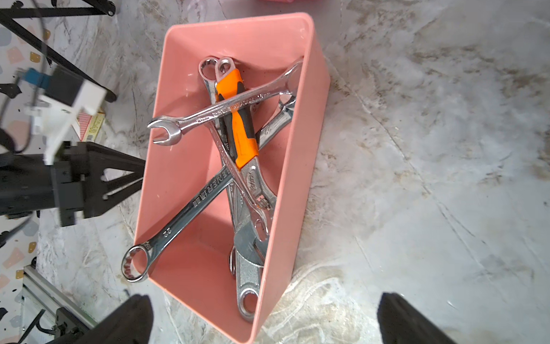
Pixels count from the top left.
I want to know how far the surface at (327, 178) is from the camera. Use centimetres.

24.2 cm.

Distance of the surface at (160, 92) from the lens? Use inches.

9.2 in.

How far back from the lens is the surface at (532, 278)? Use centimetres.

17.5 cm.

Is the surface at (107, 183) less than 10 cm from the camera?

Nope.

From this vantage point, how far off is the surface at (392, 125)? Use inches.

8.5 in.

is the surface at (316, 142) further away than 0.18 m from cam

Yep.

